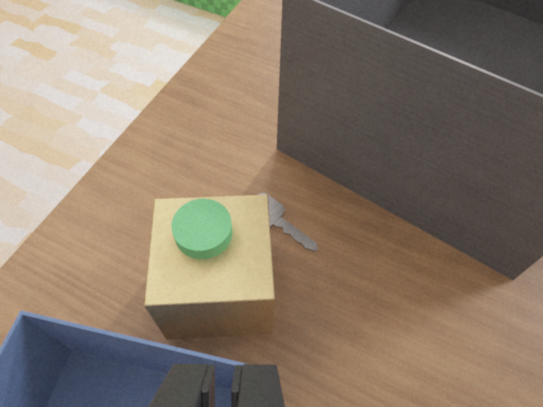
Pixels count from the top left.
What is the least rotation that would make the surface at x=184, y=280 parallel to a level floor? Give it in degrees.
0
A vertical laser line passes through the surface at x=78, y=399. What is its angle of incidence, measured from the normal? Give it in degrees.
0
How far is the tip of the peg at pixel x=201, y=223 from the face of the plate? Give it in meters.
0.01
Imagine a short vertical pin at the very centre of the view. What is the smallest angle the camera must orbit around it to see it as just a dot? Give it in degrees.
32
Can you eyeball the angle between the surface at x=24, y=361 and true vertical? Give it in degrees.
0
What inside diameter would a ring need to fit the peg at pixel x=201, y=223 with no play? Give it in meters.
0.03
